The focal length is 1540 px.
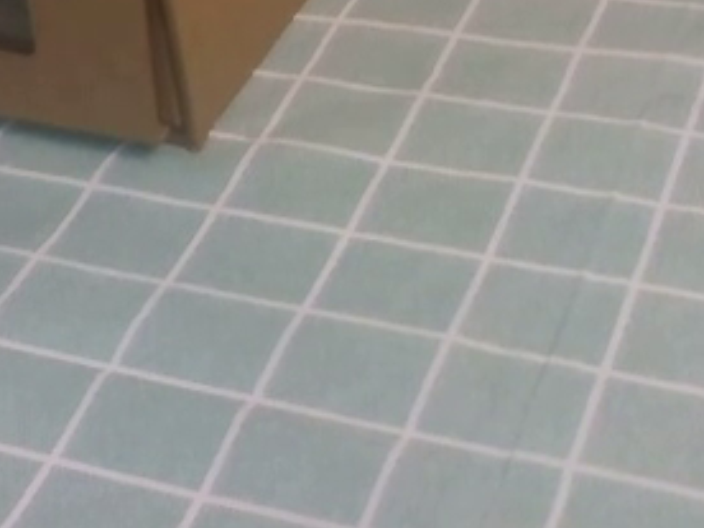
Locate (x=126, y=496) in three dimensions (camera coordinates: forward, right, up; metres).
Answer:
(0.432, -0.064, -0.066)

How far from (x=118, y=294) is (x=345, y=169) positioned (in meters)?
0.095

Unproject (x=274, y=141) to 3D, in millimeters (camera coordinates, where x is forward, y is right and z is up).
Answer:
(554, -28, 44)

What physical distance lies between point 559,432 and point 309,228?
122mm

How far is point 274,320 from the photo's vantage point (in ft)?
1.585

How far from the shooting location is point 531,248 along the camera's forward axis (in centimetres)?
49.9

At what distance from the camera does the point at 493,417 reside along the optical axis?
445 millimetres

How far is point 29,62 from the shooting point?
0.546 metres

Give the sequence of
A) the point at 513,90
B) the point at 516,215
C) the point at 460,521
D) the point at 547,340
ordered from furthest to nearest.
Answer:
1. the point at 513,90
2. the point at 516,215
3. the point at 547,340
4. the point at 460,521

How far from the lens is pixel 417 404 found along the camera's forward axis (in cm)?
45.0

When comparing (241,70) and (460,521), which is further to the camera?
(241,70)

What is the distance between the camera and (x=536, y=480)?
425 mm

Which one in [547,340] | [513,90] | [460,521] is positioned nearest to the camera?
[460,521]

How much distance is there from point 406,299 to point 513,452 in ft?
0.238

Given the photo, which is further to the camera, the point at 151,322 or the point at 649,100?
the point at 649,100

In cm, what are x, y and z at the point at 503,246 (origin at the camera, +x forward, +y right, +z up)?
(50.1, 4.9, 0.6)

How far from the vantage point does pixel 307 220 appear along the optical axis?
518 millimetres

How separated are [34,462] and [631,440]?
17.1 centimetres

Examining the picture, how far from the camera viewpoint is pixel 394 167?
0.538 metres

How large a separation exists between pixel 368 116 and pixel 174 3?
8.7 centimetres

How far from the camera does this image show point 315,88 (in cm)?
57.7

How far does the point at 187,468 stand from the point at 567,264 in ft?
0.461
